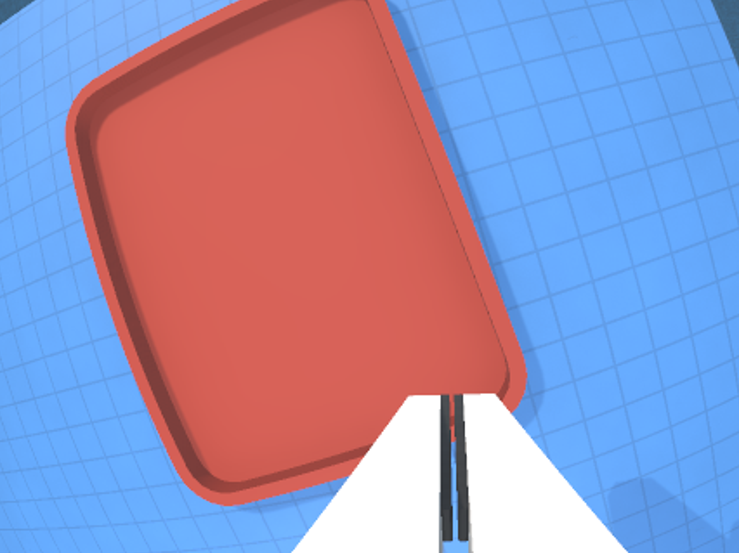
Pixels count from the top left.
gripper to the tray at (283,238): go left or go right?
left
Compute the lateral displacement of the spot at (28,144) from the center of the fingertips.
left by 239 mm
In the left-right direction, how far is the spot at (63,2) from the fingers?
left by 228 mm
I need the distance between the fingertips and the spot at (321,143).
153 mm
